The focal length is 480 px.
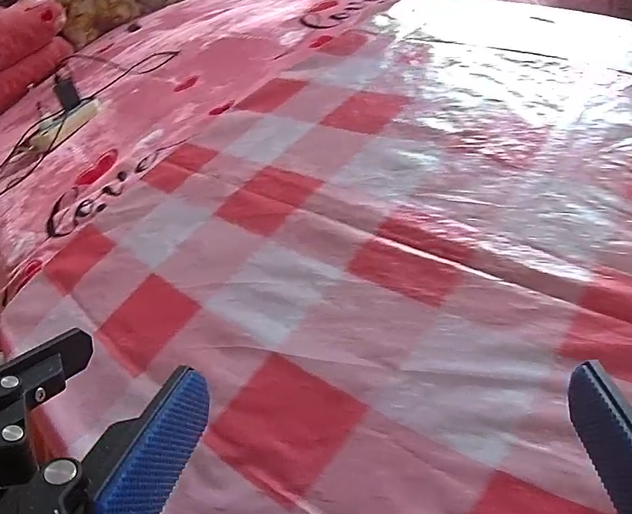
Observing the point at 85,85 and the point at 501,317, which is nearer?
the point at 501,317

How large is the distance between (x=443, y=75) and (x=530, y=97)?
8.2 cm

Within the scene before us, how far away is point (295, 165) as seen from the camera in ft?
1.07

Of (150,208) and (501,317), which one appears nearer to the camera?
(501,317)

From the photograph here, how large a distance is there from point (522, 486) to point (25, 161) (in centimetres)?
102.2

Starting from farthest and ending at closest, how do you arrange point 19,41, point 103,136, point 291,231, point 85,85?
1. point 19,41
2. point 85,85
3. point 103,136
4. point 291,231

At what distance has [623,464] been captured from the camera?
74 mm

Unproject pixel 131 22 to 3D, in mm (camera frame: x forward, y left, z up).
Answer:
(1658, 781, 921)

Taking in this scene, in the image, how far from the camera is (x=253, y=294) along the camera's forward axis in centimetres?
25.3

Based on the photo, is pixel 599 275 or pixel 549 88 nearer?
pixel 599 275

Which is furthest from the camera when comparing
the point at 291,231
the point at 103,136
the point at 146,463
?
the point at 103,136

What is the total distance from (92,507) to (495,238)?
21.4 centimetres

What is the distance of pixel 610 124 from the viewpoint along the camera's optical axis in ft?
0.87

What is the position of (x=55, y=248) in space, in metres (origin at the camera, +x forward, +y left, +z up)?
(0.528, 0.326, 0.008)

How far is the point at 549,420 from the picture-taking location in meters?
0.16

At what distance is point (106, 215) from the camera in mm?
358

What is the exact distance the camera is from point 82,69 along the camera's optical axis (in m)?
1.31

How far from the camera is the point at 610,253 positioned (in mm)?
200

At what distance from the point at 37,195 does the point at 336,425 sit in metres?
0.72

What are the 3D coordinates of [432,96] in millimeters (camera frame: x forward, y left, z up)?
(346, -88, 125)

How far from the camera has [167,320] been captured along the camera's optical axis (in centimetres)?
25.8

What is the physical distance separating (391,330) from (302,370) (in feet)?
0.15

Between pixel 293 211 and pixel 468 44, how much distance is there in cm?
25.4
